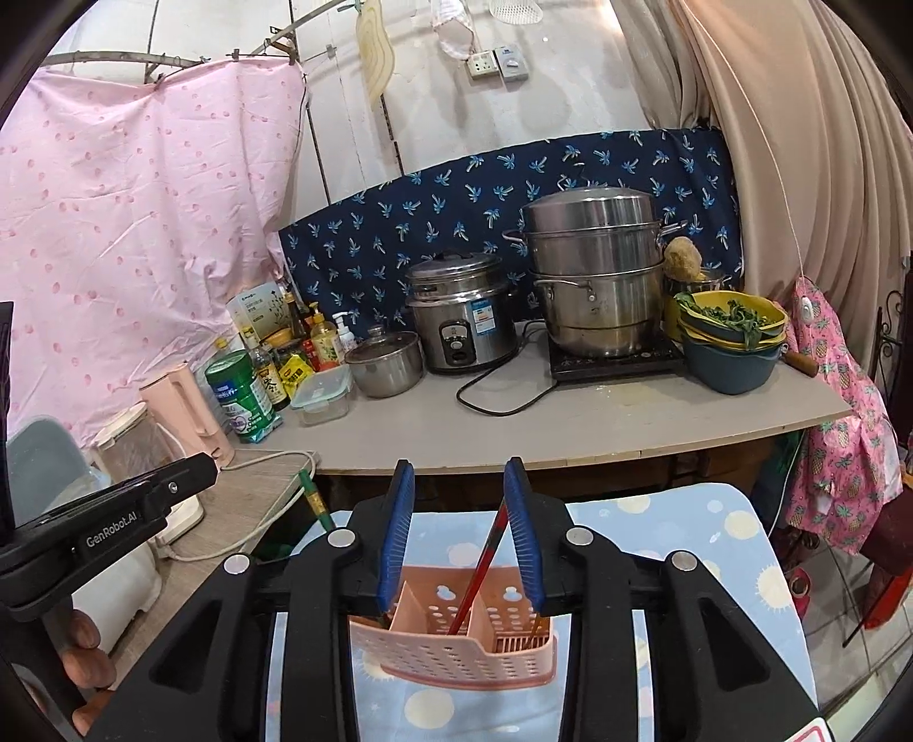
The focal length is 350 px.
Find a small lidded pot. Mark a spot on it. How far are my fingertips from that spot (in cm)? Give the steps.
Where the fingertips would meet: pixel (461, 480), depth ≈ 12.9 cm
Small lidded pot: pixel (386, 360), depth ≈ 79.3 cm
Forward = object depth − fingertip depth = 79.3 − 12.9 = 66.4 cm
Right of the fingertips ≈ -16.7 cm
Down from the fingertips ≈ -8.9 cm
Straight-line distance = √(forward² + right² + down²) = √(66.4² + (-16.7)² + (-8.9)²) = 69.0 cm
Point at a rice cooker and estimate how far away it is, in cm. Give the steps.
Position in the image: (457, 314)
Edge pixels: (413, 320), (511, 307)
Apparent span = √((511 − 413)² + (320 − 307)²) = 99 px
True span ≈ 23.4 cm
Distance from the camera = focal length × true span / apparent span = 350 × 23.4 / 99 = 82.7 cm
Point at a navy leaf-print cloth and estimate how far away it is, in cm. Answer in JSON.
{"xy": [457, 217], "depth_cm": 92.5}
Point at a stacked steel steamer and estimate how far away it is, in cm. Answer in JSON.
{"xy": [594, 269], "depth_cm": 57.5}
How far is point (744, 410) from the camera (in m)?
0.471
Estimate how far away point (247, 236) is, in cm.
88.3
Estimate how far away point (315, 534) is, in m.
0.516
